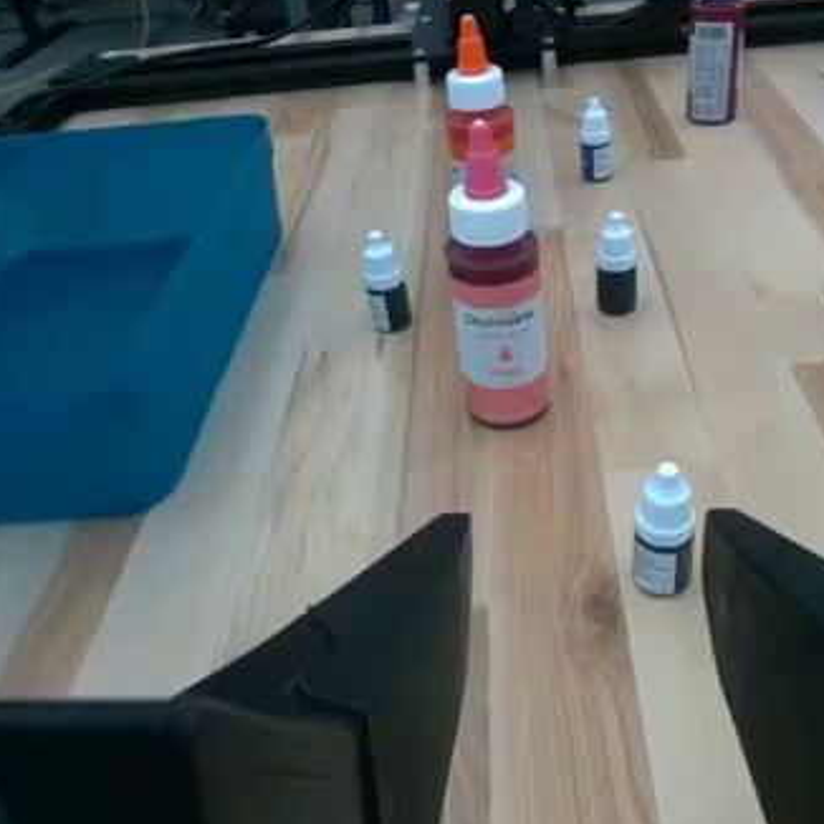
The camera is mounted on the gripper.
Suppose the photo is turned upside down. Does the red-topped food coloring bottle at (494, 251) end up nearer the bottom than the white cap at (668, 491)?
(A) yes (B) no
(A) yes

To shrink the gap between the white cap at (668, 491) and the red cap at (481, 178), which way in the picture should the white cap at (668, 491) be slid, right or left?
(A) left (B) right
(A) left

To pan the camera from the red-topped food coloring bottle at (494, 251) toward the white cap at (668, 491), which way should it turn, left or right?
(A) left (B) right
(B) right

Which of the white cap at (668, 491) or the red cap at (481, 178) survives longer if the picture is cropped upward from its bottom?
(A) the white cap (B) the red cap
(B) the red cap

